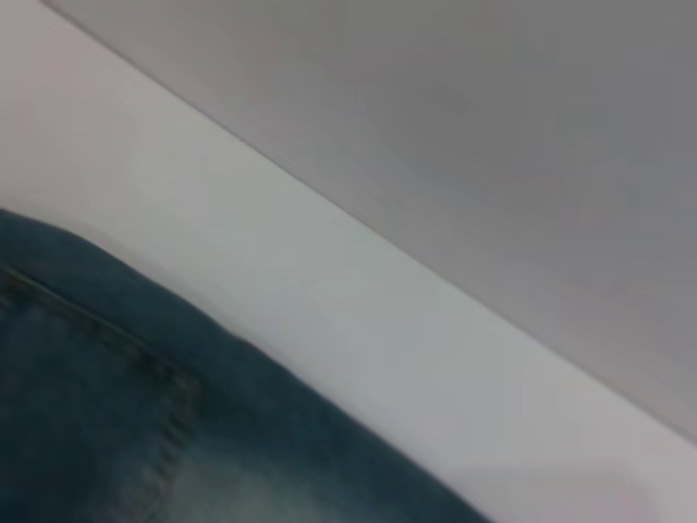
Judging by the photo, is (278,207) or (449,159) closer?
(449,159)

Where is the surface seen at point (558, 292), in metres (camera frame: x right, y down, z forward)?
(0.107, 0.016, 0.349)

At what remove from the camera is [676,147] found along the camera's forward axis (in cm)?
25.3

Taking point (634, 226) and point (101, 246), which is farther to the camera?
point (101, 246)

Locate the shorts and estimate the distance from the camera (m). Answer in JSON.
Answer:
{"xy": [132, 436], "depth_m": 0.314}

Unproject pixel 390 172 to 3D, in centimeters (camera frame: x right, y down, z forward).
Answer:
(1.9, -5.0, 36.1)

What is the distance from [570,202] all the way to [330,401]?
0.508 feet

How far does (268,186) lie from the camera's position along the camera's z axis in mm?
420

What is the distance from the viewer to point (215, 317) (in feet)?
1.186

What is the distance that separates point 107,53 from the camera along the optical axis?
455 millimetres

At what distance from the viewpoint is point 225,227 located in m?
0.396

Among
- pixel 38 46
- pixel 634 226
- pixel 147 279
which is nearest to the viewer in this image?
pixel 634 226

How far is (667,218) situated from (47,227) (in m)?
0.308

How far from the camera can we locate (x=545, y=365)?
0.387 m

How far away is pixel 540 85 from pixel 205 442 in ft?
0.728

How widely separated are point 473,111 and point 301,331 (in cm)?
15.3

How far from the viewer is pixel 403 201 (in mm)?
373

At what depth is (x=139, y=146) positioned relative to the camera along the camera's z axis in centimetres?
41.7
